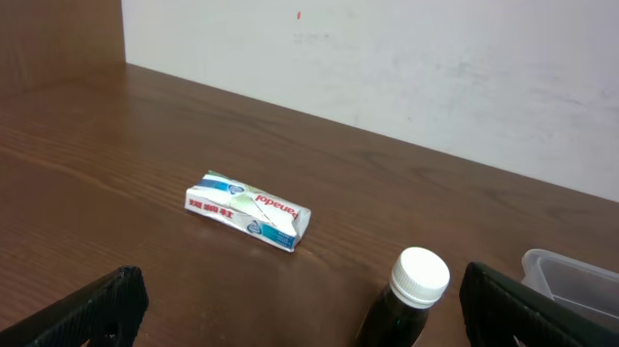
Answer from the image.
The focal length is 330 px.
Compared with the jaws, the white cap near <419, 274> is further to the right in the image.
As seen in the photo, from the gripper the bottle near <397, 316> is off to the right.
